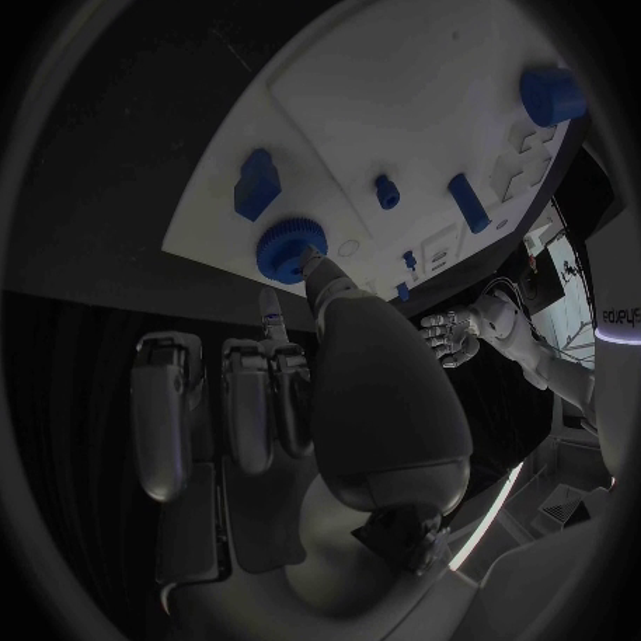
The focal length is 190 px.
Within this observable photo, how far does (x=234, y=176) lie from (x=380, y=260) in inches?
7.31

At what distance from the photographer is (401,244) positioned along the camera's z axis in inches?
8.16

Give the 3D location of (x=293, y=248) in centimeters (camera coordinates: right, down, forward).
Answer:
(-2.0, -4.2, 13.5)

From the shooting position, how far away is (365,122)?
7.2 cm

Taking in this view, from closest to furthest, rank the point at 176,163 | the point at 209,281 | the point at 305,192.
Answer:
1. the point at 176,163
2. the point at 305,192
3. the point at 209,281

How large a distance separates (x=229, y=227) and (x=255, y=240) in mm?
24

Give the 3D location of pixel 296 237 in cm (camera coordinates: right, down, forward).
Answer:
(-1.7, -4.8, 13.2)

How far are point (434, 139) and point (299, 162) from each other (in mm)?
82

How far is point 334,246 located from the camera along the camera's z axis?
174mm

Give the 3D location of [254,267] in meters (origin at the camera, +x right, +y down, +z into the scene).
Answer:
(-0.061, -0.039, 0.165)

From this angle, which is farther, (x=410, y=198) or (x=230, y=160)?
(x=410, y=198)

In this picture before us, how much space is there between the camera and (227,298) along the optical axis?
197mm

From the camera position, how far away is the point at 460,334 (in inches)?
14.44

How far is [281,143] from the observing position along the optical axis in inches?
3.15

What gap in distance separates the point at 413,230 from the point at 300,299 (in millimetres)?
158

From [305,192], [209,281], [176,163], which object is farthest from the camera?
[209,281]

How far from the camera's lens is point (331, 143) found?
79mm

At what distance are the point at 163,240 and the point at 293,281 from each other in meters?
0.109

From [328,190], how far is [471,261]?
1.335 feet

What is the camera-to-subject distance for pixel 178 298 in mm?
164

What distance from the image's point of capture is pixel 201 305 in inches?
7.46

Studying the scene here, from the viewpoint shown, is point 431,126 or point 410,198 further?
point 410,198

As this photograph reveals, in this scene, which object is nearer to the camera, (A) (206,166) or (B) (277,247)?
(A) (206,166)
